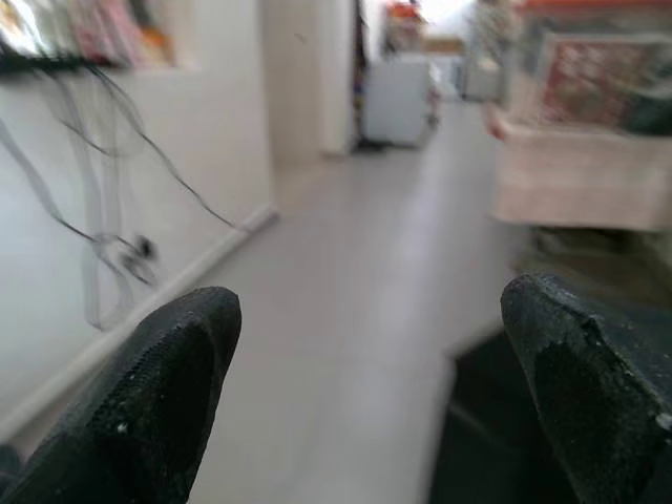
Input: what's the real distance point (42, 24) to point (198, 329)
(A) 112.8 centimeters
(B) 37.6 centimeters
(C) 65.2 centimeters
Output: A
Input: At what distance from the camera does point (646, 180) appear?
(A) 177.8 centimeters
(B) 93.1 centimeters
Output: B
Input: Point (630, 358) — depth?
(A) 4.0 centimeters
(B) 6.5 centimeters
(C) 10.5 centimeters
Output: B
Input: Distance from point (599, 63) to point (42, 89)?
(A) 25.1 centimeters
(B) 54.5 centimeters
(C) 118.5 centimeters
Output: C
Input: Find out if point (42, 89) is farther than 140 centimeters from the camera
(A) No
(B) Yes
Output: A
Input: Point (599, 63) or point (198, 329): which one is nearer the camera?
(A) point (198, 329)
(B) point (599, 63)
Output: A
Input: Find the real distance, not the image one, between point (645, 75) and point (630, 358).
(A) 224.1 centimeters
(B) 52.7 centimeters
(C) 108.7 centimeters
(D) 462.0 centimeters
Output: C
